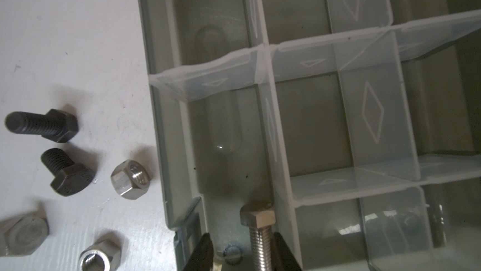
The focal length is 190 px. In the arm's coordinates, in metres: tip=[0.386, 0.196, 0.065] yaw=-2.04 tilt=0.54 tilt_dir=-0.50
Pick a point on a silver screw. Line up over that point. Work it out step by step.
Silver screw: at (260, 243)
Where the gripper would land: (239, 216)
Error right in the image ≈ 0.013 m
Error up in the image ≈ -0.013 m
Image right, in the arm's axes = (cos(yaw), sin(yaw)) = (cos(-2.04), sin(-2.04)) = (-0.452, -0.892)
Image up, in the arm's axes = (-sin(yaw), cos(yaw)) = (0.892, -0.452)
Move = error right * image right + error up * image up = 0.013 * (-0.452, -0.892) + (-0.013) * (0.892, -0.452) = (-0.017, -0.006) m
New position = tip + move = (0.386, 0.196) + (-0.017, -0.006) = (0.369, 0.190) m
Distance to move = sqrt((-0.017)^2 + (-0.006)^2) = 0.018 m
Lined up already (within 0.02 m)? 0.018 < 0.02, so yes
